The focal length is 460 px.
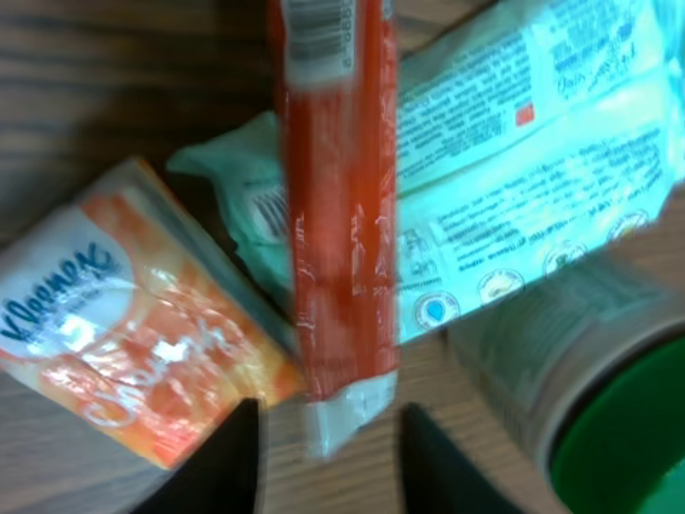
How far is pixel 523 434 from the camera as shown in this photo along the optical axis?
5.13 inches

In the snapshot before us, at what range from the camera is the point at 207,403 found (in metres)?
0.119

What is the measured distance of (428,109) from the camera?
0.108 metres

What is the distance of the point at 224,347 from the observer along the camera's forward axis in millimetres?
114

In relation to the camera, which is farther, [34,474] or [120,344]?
[34,474]

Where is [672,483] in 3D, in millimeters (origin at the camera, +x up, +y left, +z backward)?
(-49, -72, -101)

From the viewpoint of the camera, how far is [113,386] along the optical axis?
0.109 metres

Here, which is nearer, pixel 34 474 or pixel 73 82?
pixel 73 82

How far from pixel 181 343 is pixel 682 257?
0.204m

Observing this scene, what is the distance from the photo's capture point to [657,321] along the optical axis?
0.117 meters

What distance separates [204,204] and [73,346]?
4.7 cm

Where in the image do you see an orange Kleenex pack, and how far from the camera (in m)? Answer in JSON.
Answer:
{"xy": [126, 343], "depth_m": 0.106}

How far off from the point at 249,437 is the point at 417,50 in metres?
0.103

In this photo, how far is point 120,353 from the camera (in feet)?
0.349

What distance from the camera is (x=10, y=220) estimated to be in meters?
0.112

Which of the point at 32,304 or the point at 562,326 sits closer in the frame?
the point at 32,304

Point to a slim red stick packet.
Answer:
[337, 186]

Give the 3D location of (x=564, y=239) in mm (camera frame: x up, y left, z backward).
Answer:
(5, -60, -126)

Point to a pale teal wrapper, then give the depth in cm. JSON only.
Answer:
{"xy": [525, 186], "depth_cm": 12.1}

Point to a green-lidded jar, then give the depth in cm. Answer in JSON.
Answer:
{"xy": [681, 427], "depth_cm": 10.2}
